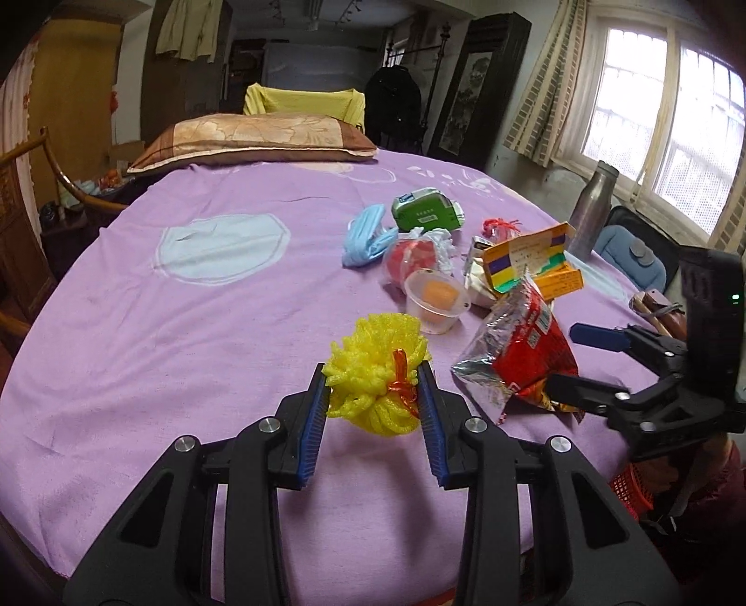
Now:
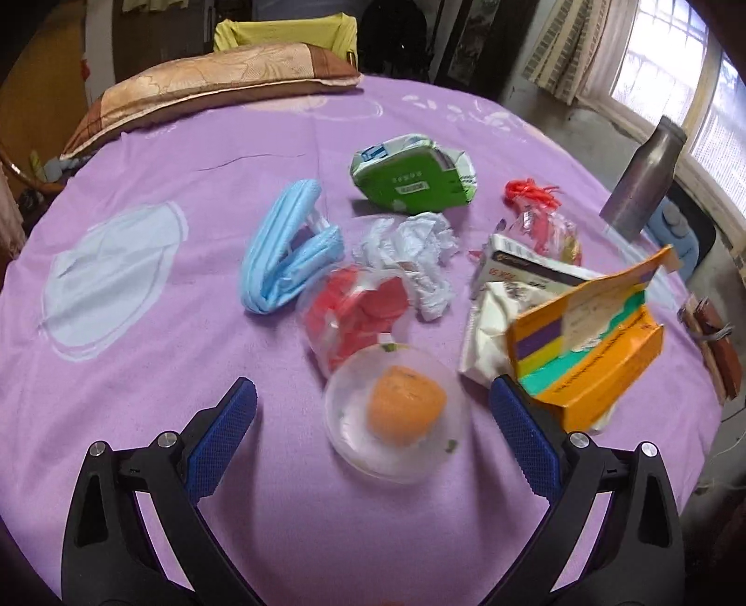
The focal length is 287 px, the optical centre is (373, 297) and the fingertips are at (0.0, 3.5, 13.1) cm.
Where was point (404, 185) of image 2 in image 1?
[423, 217]
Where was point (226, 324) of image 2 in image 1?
[332, 272]
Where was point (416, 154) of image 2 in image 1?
[431, 197]
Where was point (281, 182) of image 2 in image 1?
[344, 213]
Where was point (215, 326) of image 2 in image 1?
[324, 272]
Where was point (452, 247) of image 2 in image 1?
[452, 249]
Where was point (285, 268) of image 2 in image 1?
[372, 242]
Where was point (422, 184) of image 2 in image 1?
[433, 216]
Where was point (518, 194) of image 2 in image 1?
[491, 226]
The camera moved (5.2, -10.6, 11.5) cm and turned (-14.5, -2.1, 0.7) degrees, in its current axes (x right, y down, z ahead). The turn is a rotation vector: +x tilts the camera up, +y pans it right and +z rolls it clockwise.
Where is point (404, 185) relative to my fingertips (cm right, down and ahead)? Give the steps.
Same point in image 1: (423, 217)
Lens distortion: small
With the camera's turn undone = (423, 217) rotated by (14.5, 2.1, -0.7) degrees = (439, 129)
Parallax in y = 129 − 185 = -56 px
Pixels from centre = 129 − 297 = -168 px
Depth = (focal length × move down − pixels from centre × move ahead) / parallax = (287 × (-10.6) − (-168) × 11.5) / (-56) = (-3042.2 − (-1932)) / (-56) = -1110.2 / (-56) = 19.8 cm
Right of the camera ≈ 2.2 cm
Down from the camera ≈ -8.2 cm
Offset = (right, down, depth) − fingertips = (2.2, -8.2, 19.8) − (0.0, 3.5, 13.1) = (2.2, -11.7, 6.7) cm
Between the fingers? no
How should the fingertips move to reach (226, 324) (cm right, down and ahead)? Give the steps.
Same point in image 1: (332, 272)
Lens distortion: large, but it mostly cancels out here
With the camera's turn undone = (332, 272) rotated by (14.5, 2.1, -0.7) degrees = (340, 196)
Parallax in y = 196 − 324 = -128 px
Pixels from centre = 196 − 297 = -101 px
Depth = (focal length × move down − pixels from centre × move ahead) / parallax = (287 × (-10.6) − (-101) × 11.5) / (-128) = (-3042.2 − (-1161.5)) / (-128) = -1880.7 / (-128) = 14.7 cm
Right of the camera ≈ -8.4 cm
Down from the camera ≈ 1.5 cm
Offset = (right, down, depth) − fingertips = (-8.4, 1.5, 14.7) − (0.0, 3.5, 13.1) = (-8.4, -2.0, 1.6) cm
Between the fingers? no
